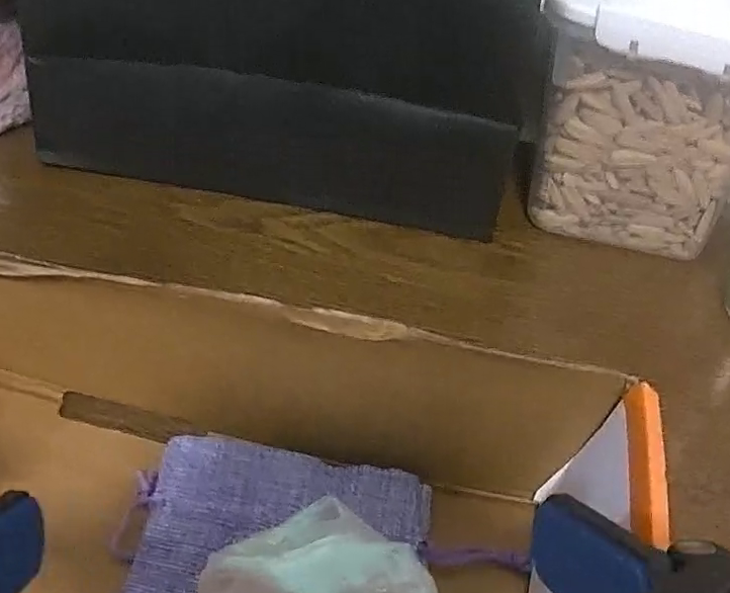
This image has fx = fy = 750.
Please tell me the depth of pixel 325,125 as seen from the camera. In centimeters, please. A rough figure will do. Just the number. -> 35
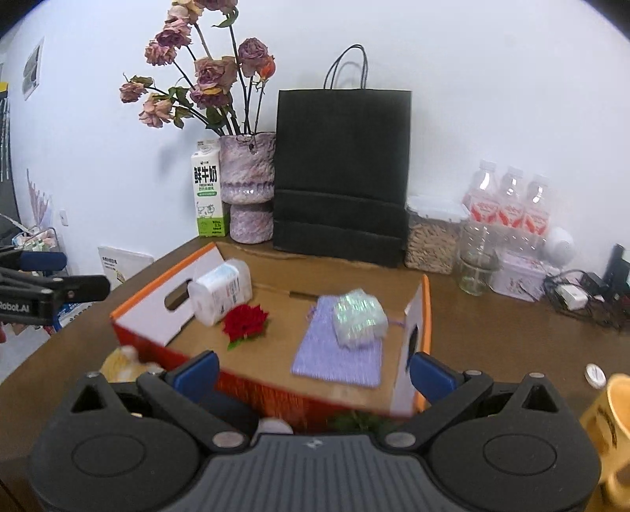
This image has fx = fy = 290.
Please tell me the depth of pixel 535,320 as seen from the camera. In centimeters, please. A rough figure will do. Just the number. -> 39
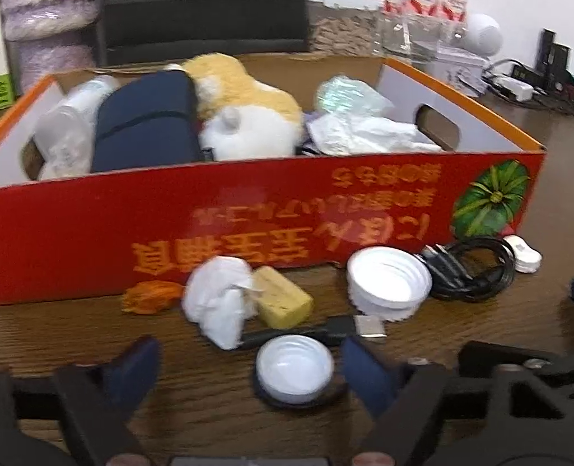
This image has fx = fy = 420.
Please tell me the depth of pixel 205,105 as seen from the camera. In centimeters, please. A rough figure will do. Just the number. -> 28
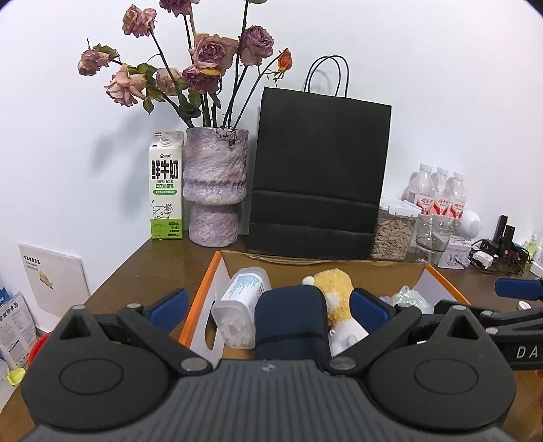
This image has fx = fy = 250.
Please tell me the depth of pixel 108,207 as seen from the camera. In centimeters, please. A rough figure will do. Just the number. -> 61
